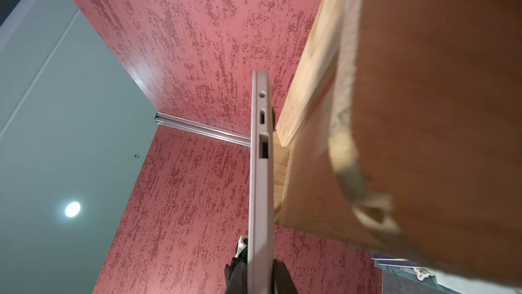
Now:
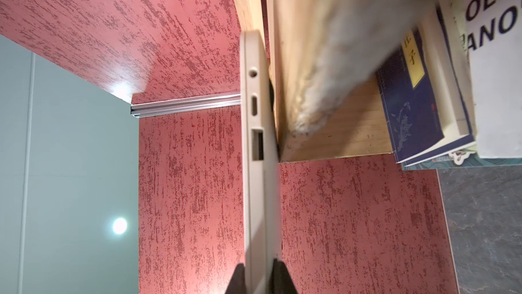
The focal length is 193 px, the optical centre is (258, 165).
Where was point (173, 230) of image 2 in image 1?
[153, 234]
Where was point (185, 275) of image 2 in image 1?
[149, 281]
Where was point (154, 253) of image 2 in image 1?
[126, 250]
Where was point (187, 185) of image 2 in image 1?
[181, 197]
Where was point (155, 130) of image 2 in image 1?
[170, 139]
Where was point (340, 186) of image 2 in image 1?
[309, 242]
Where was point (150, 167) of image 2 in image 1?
[153, 169]
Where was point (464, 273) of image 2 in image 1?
out of view
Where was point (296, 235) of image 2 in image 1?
hidden
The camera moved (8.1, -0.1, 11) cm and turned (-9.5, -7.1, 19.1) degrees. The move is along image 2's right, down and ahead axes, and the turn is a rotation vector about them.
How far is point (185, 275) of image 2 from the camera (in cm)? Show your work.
Match in image 1: (149, 281)
Lens distortion: small, but non-square pixels can throw off triangulation
Depth ≈ 65.0 cm
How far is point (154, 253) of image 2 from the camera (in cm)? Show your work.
Match in image 1: (126, 250)
Lens distortion: small, but non-square pixels can throw off triangulation
Depth ≈ 66.7 cm
